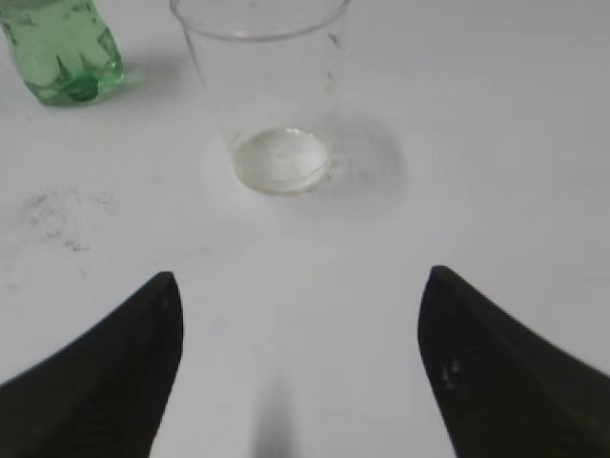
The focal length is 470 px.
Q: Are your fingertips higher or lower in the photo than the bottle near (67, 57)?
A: Lower
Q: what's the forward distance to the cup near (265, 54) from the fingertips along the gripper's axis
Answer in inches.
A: Roughly 3.3 in
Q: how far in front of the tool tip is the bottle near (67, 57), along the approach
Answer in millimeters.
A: Roughly 190 mm
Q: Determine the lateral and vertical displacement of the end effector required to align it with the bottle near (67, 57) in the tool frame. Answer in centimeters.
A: Left by 13.3 cm; up by 4.1 cm
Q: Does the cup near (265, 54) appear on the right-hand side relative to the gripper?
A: Nope
